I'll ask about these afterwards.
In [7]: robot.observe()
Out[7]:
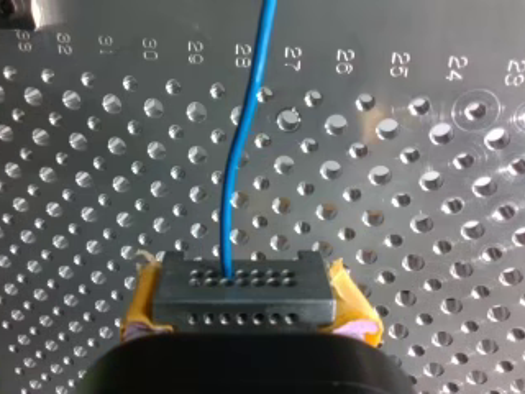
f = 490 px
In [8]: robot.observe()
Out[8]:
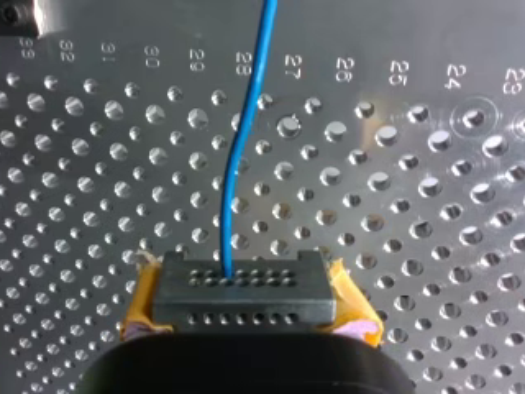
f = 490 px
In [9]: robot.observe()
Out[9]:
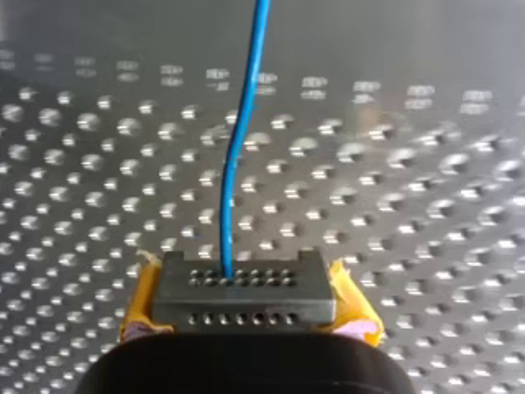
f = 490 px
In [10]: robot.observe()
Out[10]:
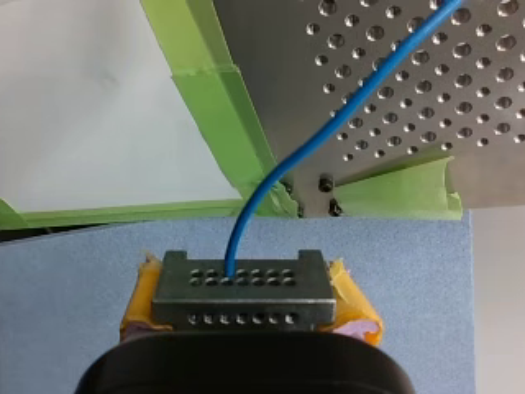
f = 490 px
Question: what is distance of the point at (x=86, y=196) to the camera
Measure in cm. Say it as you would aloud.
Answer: Forty-four centimetres

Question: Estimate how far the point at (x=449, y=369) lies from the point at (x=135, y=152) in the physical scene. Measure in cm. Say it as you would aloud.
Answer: Forty-three centimetres

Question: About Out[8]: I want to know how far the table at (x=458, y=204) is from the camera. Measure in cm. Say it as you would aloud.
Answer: Twenty-one centimetres

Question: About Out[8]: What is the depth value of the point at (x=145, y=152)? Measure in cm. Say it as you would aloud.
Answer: Twenty-three centimetres

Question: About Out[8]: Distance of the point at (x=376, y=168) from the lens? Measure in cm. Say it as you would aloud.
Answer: Twenty-one centimetres

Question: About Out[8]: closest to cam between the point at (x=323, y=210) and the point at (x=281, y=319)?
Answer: The point at (x=281, y=319)

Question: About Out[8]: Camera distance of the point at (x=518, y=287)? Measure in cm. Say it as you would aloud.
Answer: Twenty-two centimetres

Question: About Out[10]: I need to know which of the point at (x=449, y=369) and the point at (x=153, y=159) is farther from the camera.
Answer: The point at (x=449, y=369)

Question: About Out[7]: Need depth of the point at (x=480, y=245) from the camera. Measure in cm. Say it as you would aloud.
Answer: Twenty-one centimetres

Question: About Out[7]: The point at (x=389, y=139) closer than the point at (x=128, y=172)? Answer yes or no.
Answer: Yes

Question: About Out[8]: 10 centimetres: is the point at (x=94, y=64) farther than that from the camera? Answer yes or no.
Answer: Yes

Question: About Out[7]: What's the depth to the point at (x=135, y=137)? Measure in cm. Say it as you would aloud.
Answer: Twenty-three centimetres

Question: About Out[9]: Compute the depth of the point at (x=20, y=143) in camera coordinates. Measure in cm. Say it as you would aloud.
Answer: Twenty-four centimetres

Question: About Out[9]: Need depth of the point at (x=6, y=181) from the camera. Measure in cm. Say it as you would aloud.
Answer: Twenty-five centimetres

